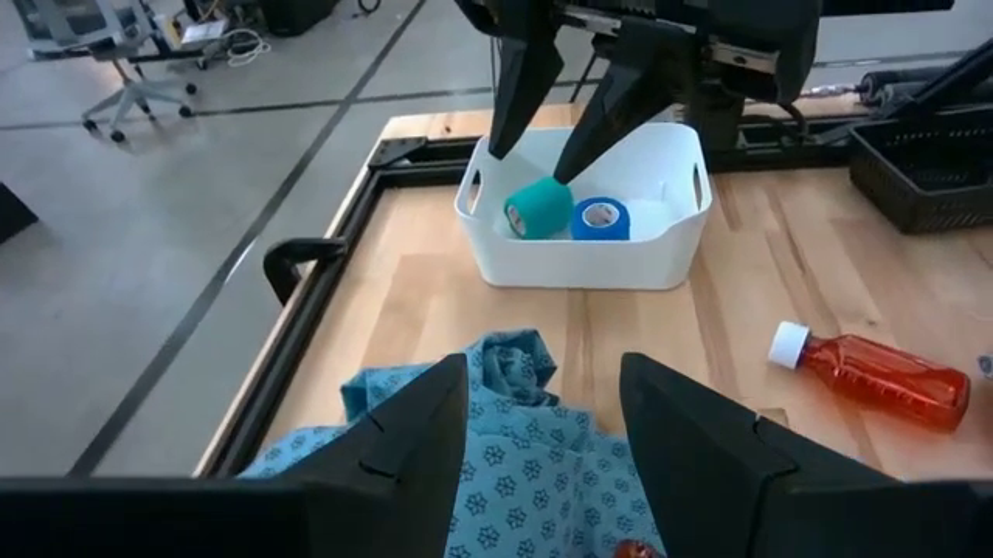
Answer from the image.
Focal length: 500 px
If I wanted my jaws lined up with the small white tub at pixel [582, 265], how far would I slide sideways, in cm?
Looks like 5.4cm to the right.

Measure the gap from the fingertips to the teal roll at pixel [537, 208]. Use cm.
roughly 34.5cm

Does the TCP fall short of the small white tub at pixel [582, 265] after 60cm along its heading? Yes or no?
no

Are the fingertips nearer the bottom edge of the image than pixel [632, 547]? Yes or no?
No.

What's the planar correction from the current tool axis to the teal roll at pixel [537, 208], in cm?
You'd move 2.1cm to the right and 3.4cm down.

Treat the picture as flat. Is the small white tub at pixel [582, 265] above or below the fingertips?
The small white tub at pixel [582, 265] appears above the fingertips in the picture.

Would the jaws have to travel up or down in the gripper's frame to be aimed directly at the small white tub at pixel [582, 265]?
Shift down.

